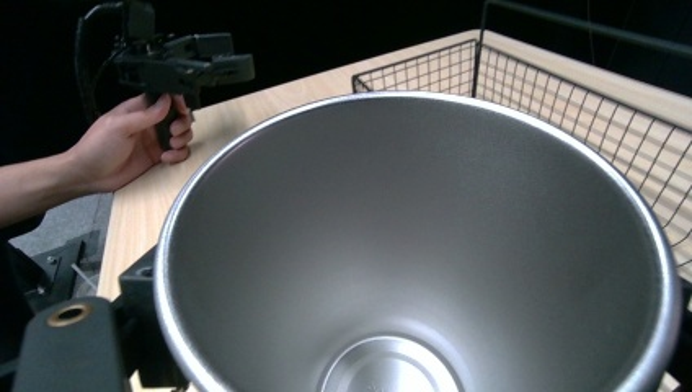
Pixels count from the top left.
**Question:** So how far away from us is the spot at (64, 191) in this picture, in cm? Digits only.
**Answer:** 36.2

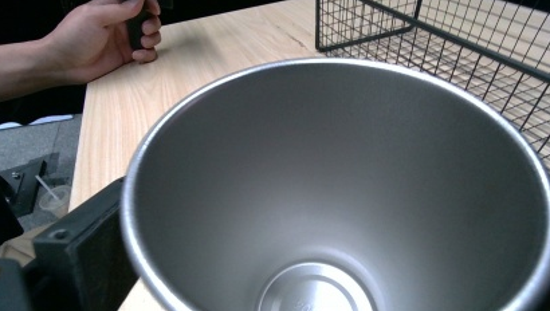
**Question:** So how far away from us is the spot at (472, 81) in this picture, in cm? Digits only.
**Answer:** 28.8

